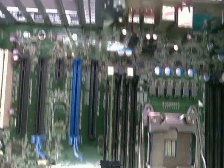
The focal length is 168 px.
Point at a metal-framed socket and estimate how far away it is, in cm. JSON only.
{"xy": [171, 145], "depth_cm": 20.0}
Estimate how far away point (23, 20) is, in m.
0.195
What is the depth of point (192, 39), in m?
0.211
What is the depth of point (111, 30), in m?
0.206
